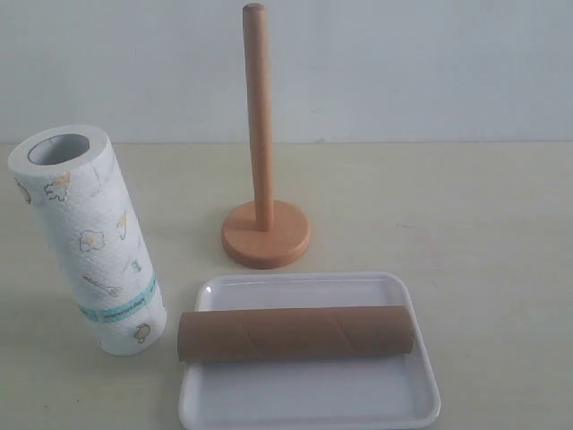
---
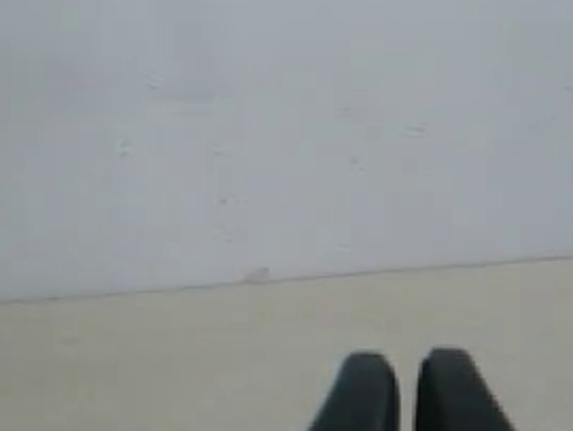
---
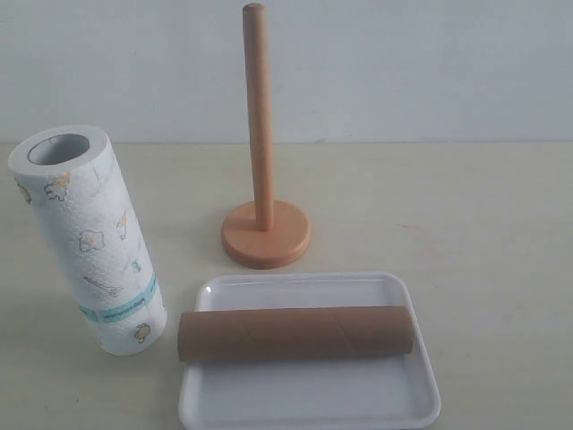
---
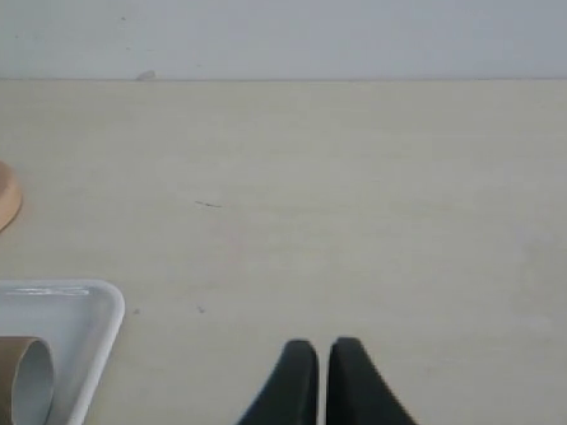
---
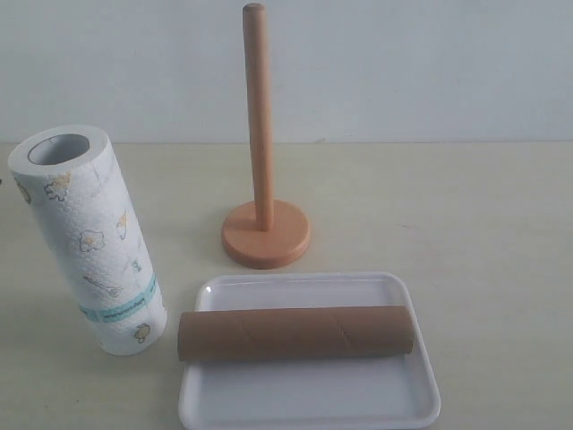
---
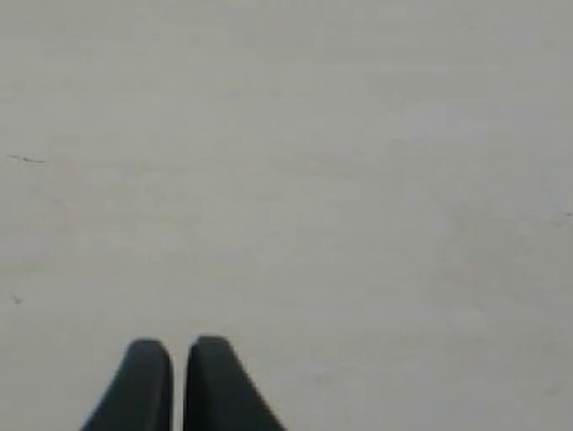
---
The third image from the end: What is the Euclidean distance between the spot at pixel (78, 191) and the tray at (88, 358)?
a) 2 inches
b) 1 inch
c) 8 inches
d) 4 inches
c
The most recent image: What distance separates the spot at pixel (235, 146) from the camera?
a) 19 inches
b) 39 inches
a
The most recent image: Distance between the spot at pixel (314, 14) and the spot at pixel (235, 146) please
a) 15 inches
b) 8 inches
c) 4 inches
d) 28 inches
b
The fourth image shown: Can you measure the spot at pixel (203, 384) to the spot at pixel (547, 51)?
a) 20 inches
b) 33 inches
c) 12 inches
a
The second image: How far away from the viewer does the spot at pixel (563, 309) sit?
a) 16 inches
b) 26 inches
b
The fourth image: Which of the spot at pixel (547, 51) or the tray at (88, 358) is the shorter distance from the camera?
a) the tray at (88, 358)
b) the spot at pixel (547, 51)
a
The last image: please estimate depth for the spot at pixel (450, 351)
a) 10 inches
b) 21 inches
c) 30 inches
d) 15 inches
d
